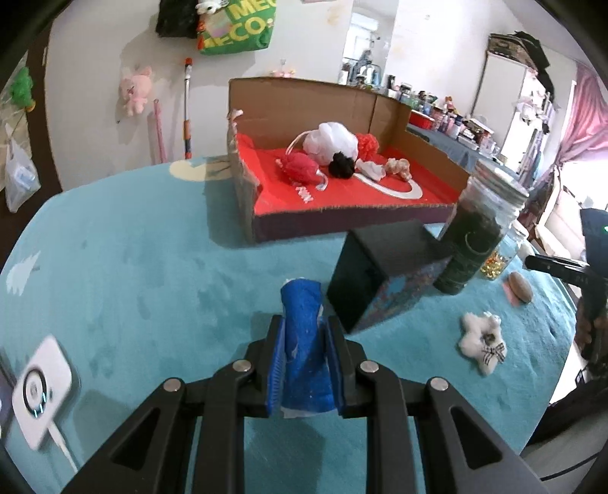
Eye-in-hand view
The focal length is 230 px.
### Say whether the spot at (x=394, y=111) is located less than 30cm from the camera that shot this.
No.

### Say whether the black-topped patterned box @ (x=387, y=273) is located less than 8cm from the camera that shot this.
No.

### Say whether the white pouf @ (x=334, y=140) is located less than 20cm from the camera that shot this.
No.

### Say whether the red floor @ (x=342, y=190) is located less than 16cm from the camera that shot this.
No.

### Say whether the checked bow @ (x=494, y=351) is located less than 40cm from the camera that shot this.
Yes.

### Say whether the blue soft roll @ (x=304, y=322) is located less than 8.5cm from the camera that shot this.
No.

